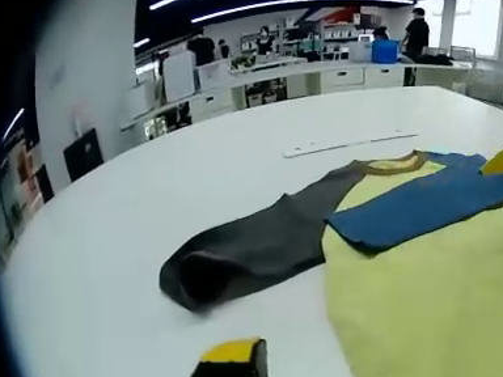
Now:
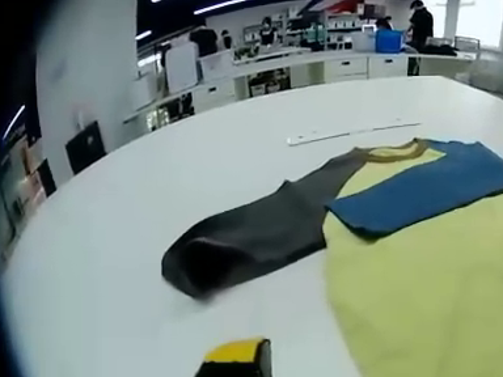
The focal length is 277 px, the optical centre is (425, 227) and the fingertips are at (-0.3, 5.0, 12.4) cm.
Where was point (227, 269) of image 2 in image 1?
[224, 283]
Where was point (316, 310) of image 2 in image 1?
[315, 326]
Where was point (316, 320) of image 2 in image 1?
[315, 335]
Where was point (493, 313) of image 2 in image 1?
[493, 327]
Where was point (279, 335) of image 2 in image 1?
[278, 349]
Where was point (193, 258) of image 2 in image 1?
[190, 271]
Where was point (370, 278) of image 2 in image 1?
[369, 293]
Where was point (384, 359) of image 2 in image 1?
[384, 374]
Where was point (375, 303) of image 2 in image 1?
[375, 317]
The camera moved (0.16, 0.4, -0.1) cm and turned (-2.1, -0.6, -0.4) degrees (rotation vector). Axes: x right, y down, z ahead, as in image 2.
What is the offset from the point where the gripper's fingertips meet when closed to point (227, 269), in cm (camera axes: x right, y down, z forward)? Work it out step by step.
Same point in image 1: (224, 283)
Lens distortion: too large to triangulate
Depth by eye ≈ 22.3 cm
Right of the camera ≈ -19.9 cm
Down from the camera ≈ 4.2 cm
From the fingertips = (right, down, depth) − fingertips = (-19.9, 4.2, 22.3) − (-0.3, 5.0, 12.4) = (-19.6, -0.8, 9.9) cm
Between the fingers? no
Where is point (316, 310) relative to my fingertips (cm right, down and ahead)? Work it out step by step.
Same point in image 1: (315, 326)
Lens distortion: too large to triangulate
Depth by eye ≈ 21.5 cm
Right of the camera ≈ -9.3 cm
Down from the camera ≈ 7.1 cm
From the fingertips = (right, down, depth) − fingertips = (-9.3, 7.1, 21.5) − (-0.3, 5.0, 12.4) = (-9.0, 2.1, 9.1) cm
Between the fingers? no
